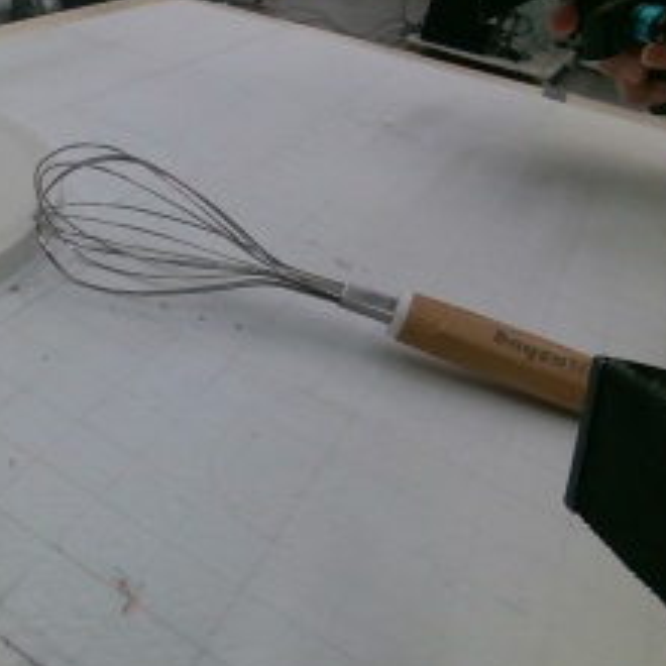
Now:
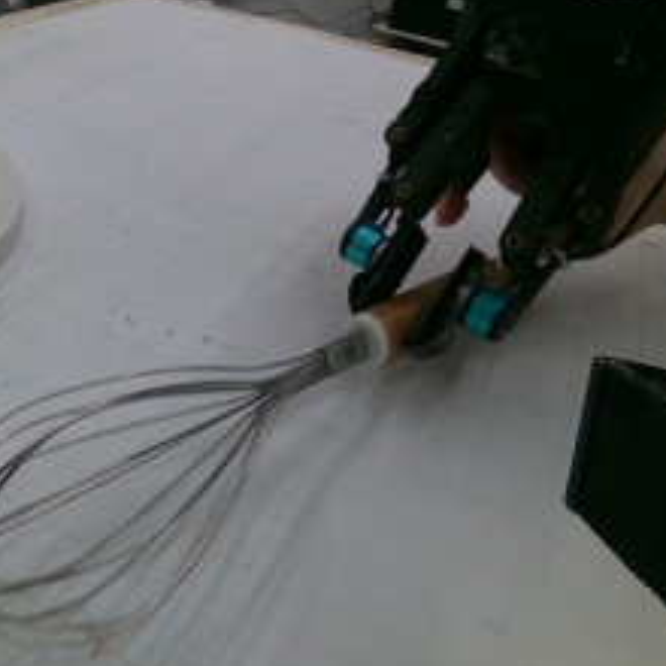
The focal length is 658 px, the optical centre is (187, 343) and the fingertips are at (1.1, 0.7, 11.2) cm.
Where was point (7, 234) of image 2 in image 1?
[47, 219]
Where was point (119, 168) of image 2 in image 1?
[155, 161]
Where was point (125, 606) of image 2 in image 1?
[155, 569]
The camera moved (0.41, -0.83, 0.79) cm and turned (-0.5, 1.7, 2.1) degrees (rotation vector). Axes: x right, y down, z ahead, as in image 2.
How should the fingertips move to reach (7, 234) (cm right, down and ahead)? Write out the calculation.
Same point in image 1: (47, 219)
Lens distortion: small
Without the rotation = (47, 219) rotated by (0.5, -1.7, -2.1) degrees = (22, 218)
Parallax in y = 218 - 234 = -16 px
Pixels from centre = 218 - 343 = -125 px
Depth = (focal length · move down - pixels from centre · move ahead) / parallax = (658 · (-0.83) - (-125) · 0.79) / (-16) = (-546.14 - (-98.75)) / (-16) = -447.39 / (-16) = 28.0 cm
Right of the camera = (x - centre x) · depth / focal length = (7 - 187) · 28.0 / 658 = -7.7 cm
Down from the camera = (y - centre y) · depth / focal length = (234 - 343) · 28.0 / 658 = -4.6 cm
Offset = (right, down, depth) - fingertips = (-7.7, -4.6, 28.0) - (1.1, 0.7, 11.2) = (-8.8, -5.3, 16.8) cm
If I closed now, would that point be between the fingertips? no
